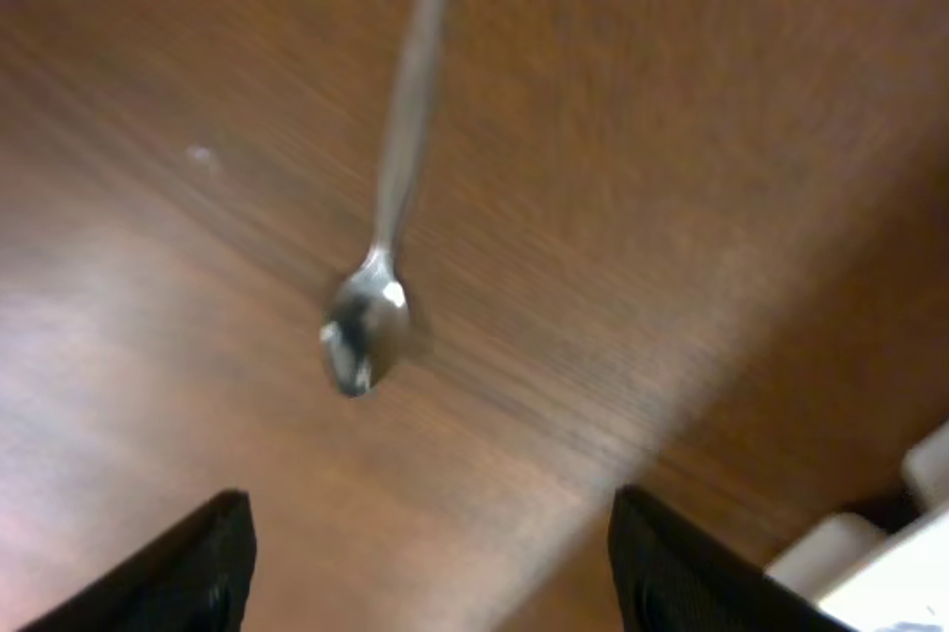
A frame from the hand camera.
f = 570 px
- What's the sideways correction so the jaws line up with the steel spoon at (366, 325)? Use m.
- 0.023 metres to the left
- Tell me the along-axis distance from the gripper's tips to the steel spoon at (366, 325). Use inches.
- 4.0 inches
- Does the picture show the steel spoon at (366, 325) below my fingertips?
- no
